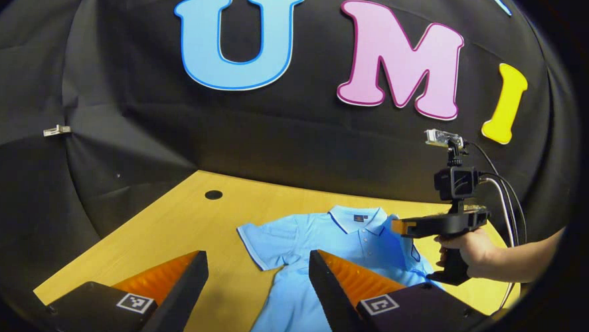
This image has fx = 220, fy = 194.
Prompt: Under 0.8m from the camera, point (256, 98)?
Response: yes

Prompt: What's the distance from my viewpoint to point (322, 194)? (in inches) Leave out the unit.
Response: 25.6

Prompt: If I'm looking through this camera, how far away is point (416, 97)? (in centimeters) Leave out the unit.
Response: 44.1

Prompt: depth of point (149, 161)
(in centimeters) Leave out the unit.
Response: 59.9

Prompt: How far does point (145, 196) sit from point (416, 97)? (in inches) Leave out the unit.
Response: 35.9

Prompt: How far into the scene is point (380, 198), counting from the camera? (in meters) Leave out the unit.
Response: 0.649

